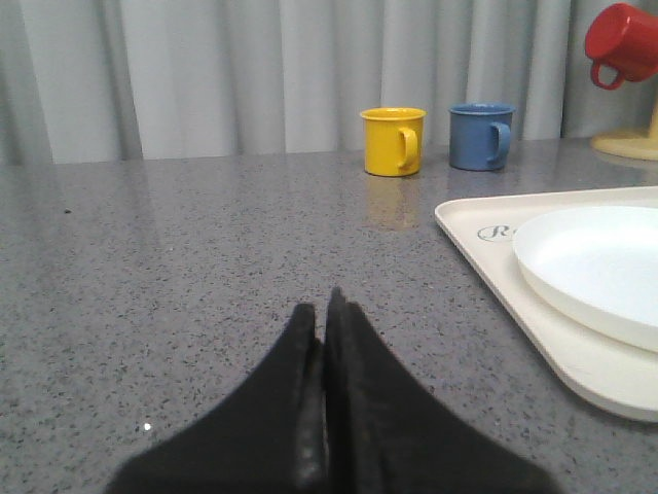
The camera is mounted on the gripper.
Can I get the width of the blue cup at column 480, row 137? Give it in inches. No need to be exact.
Looks like 3in.

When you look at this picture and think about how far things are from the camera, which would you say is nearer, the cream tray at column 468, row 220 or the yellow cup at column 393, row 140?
The cream tray sits closer.

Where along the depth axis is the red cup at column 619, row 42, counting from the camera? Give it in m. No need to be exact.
Estimated at 0.58m.

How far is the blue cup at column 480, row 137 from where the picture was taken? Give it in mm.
It's roughly 585mm from the lens.

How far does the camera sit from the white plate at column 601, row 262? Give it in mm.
Maybe 356mm.

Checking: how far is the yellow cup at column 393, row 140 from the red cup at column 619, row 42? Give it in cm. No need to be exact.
Around 29cm.

